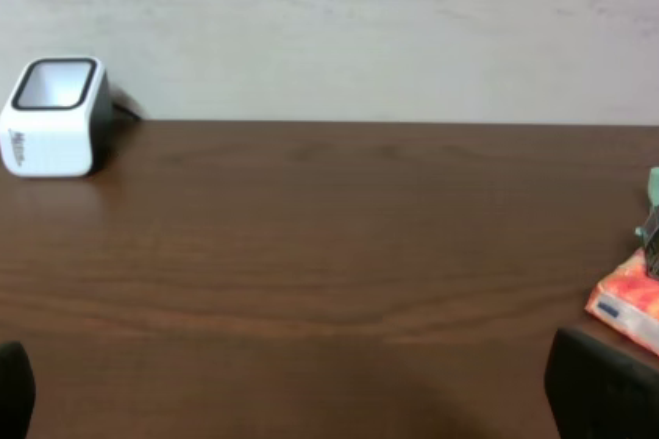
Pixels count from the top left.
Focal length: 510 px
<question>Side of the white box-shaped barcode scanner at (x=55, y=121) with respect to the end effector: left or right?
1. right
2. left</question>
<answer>2</answer>
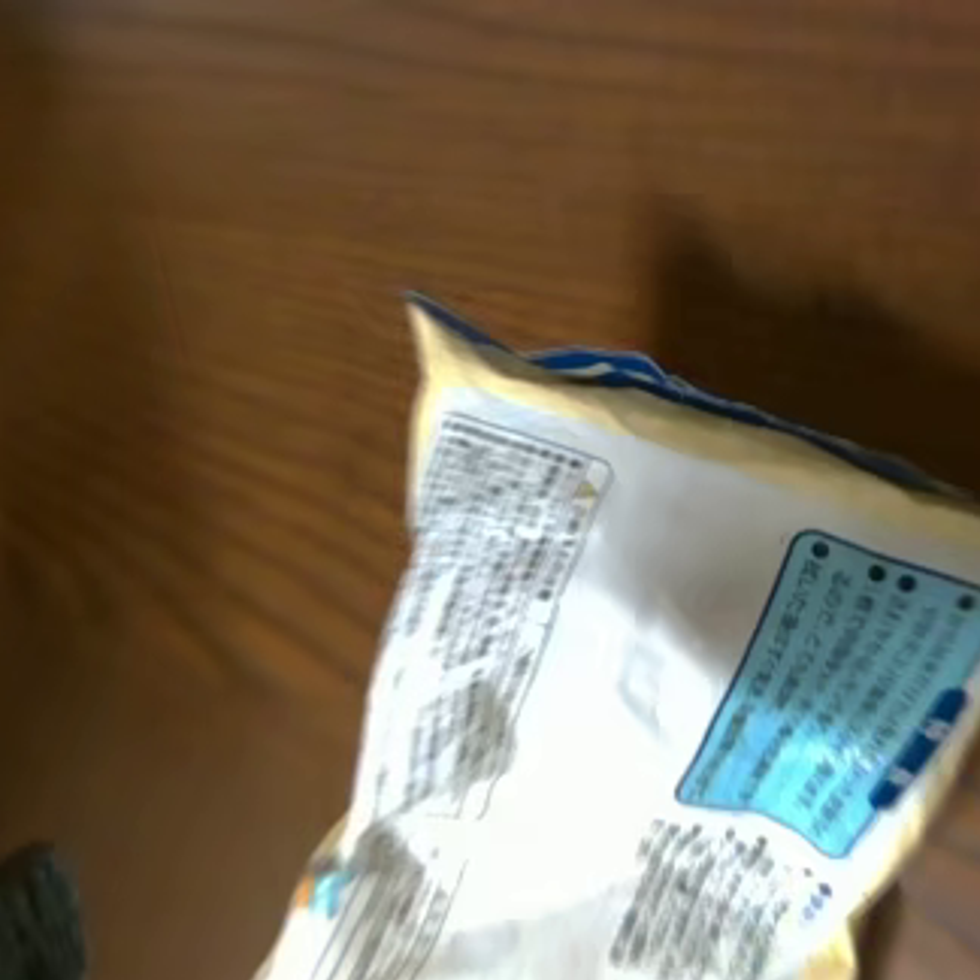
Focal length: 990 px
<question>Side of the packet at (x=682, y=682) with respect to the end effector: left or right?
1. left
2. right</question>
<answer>2</answer>
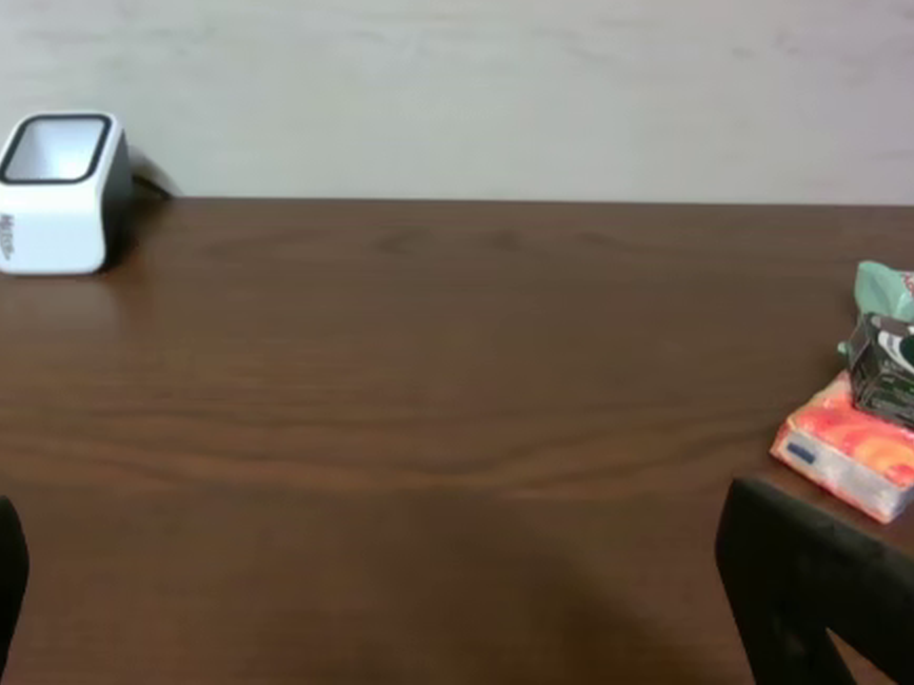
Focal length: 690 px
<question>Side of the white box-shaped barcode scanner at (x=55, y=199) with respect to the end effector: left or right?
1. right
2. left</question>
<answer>2</answer>
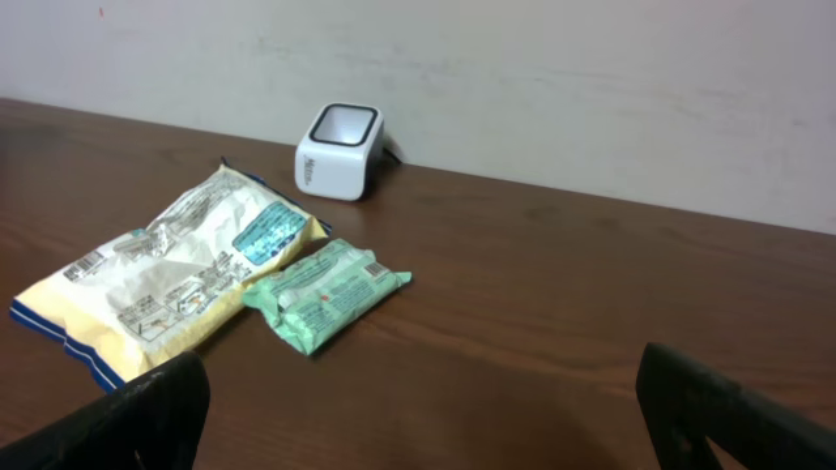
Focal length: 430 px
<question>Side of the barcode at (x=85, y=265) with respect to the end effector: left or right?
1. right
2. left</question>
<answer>2</answer>
